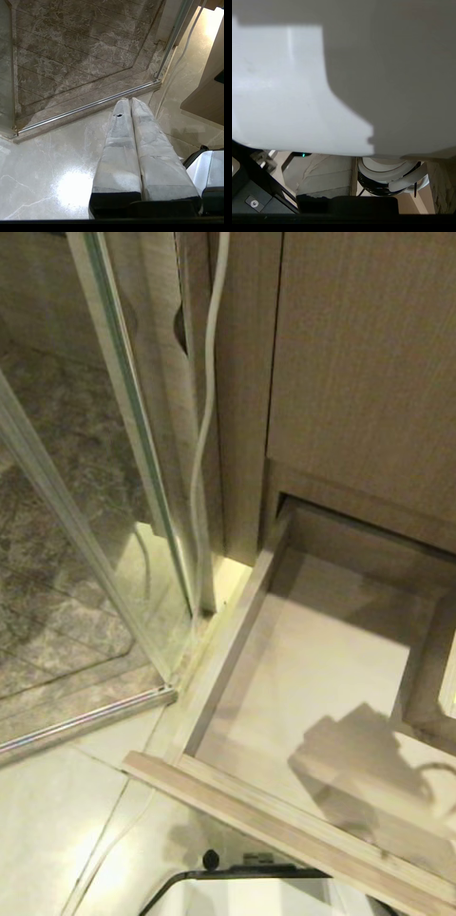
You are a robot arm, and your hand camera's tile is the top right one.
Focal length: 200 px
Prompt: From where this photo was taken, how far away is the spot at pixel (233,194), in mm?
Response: 320 millimeters

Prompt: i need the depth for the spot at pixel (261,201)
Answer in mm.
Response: 326 millimeters

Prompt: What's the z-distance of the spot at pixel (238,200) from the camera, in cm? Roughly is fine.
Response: 32 centimeters

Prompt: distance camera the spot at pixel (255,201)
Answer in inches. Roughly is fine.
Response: 13 inches

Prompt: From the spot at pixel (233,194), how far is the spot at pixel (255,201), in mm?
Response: 31 millimeters

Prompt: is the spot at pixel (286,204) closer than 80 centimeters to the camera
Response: yes

